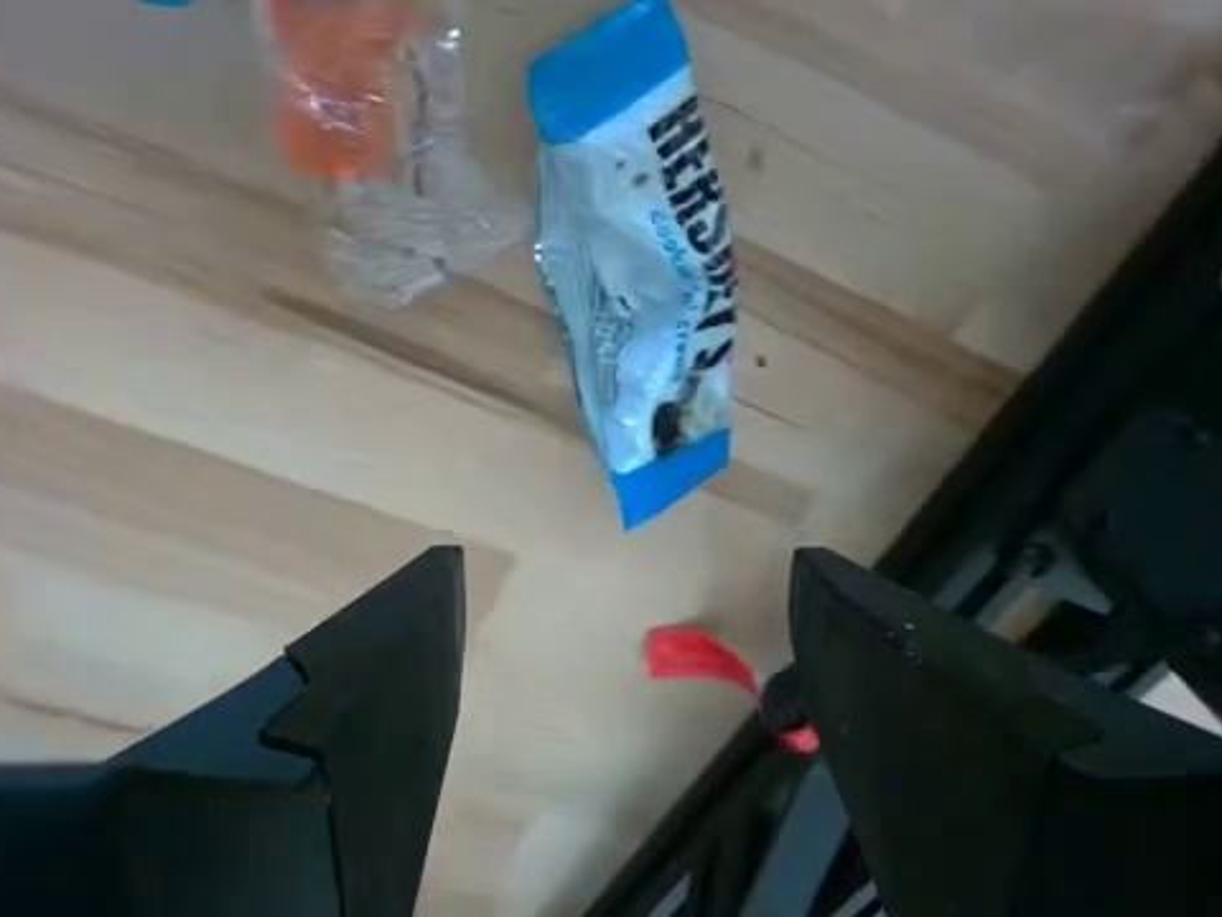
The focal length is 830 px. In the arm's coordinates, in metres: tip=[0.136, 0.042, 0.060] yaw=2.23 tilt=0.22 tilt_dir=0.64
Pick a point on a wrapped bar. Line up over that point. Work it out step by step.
Wrapped bar: at (637, 255)
Going straight down, the gripper lands at: (630, 396)
Error right in the image ≈ 0.000 m
Error up in the image ≈ 0.026 m
Image right, in the arm's axes = (cos(yaw), sin(yaw)) = (cos(2.23), sin(2.23)) = (-0.612, 0.790)
Image up, in the arm's axes = (-sin(yaw), cos(yaw)) = (-0.790, -0.612)
Move = error right × image right + error up × image up = 0.000 × (-0.612, 0.790) + 0.026 × (-0.790, -0.612) = (-0.021, -0.016) m
Target = tip + move = (0.136, 0.042) + (-0.021, -0.016) = (0.115, 0.026) m
Length of the move = √((-0.021)² + (-0.016)²) = 0.026 m
Lined up to begin with (within 0.02 m)? 0.026 ≥ 0.02, so no
